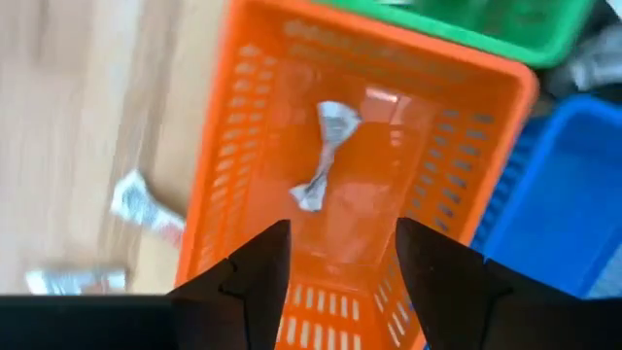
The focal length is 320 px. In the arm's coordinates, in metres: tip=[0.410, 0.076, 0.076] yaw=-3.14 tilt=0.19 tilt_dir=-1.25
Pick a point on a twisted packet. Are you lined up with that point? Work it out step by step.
Twisted packet: pixel (324, 155)
Going straight down, the gripper lands at: (338, 187)
Gap right in the image ~ -0.009 m
Gap up in the image ~ 0.019 m
Image right, in the arm's axes = (cos(yaw), sin(yaw)) = (cos(-3.14), sin(-3.14)) = (-1.000, -0.002)
Image up, in the arm's axes = (-sin(yaw), cos(yaw)) = (0.002, -1.000)
Move = gap right * image right + gap up * image up = -0.009 * (-1.000, -0.002) + 0.019 * (0.002, -1.000) = (0.009, -0.019) m
Target = tip + move = (0.410, 0.076) + (0.009, -0.019) = (0.419, 0.057) m
Distance to move = sqrt(0.009**2 + (-0.019)**2) = 0.021 m
Lined up (within 0.02 m)? 0.021 >= 0.02, so no
